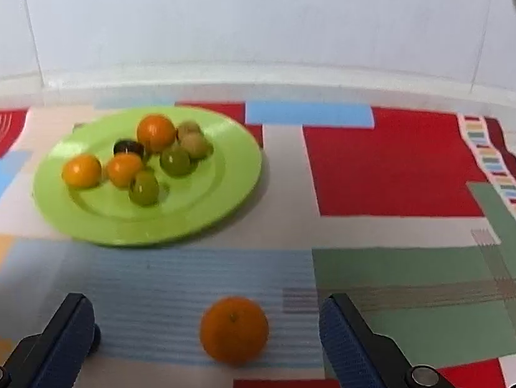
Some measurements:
If you read the photo like a line of English text, does the lime green plate located at <102, 216> come before or after the middle?
=> before
Suppose the orange located at <233, 331> and the green fruit located at <175, 160> traded spots. Would the orange located at <233, 331> then be farther from the camera than the green fruit located at <175, 160>?
=> yes
